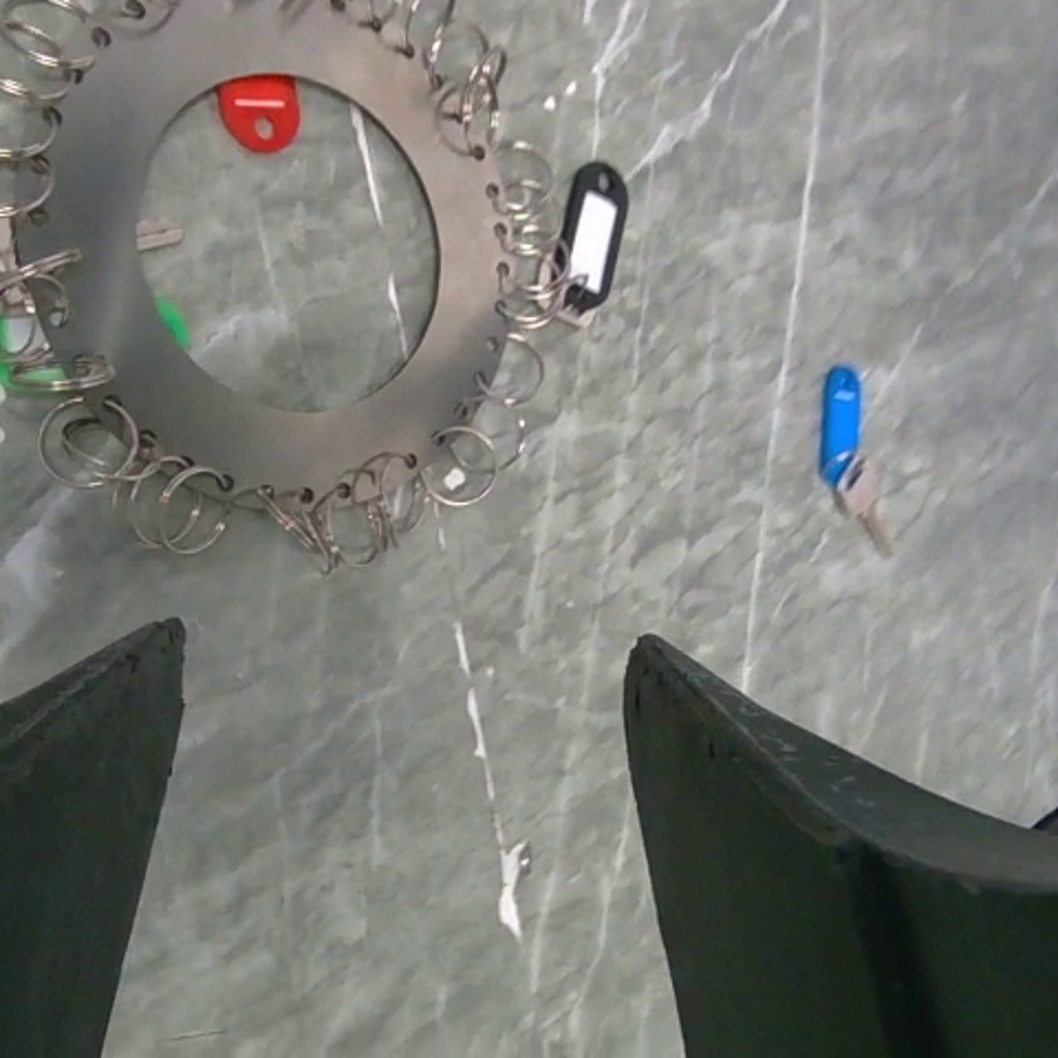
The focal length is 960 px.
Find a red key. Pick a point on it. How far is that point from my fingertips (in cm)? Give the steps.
Where the fingertips would meet: at (401, 647), depth ~ 14.9 cm
Red key: at (258, 100), depth ~ 24.5 cm
Forward = object depth - fingertip depth = 24.5 - 14.9 = 9.6 cm
Right of the fingertips ~ -4.1 cm
Down from the fingertips ~ -13.0 cm
Distance = sqrt(forward**2 + right**2 + down**2) = sqrt(9.6**2 + (-4.1)**2 + (-13.0)**2) = 16.7 cm
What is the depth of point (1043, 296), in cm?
46.1
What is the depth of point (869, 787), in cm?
8.7
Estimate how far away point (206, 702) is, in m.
0.25
